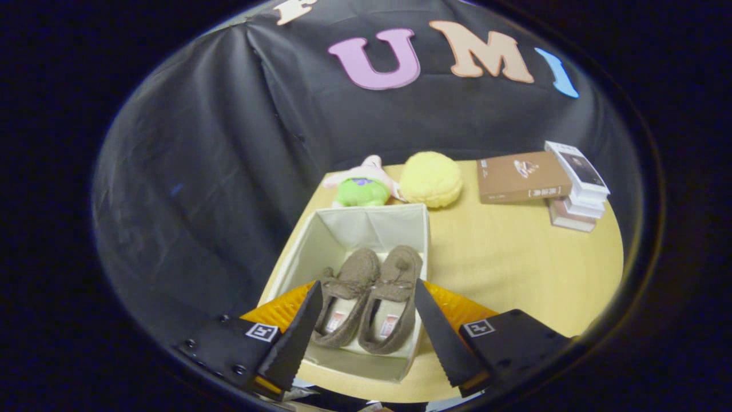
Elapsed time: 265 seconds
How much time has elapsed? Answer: The elapsed time is 265 seconds.
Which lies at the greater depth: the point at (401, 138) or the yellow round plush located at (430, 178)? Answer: The point at (401, 138).
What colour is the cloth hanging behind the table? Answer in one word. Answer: Black
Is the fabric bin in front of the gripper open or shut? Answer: The bin is open at the top.
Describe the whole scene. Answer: A light wooden table holds several things, including an open bin with a pair of slip-on shoes, some soft toys and a few boxes or books. Behind it hangs a dark cloth with large coloured letters on it. Two gripper jaws reach in from the bottom of the view.
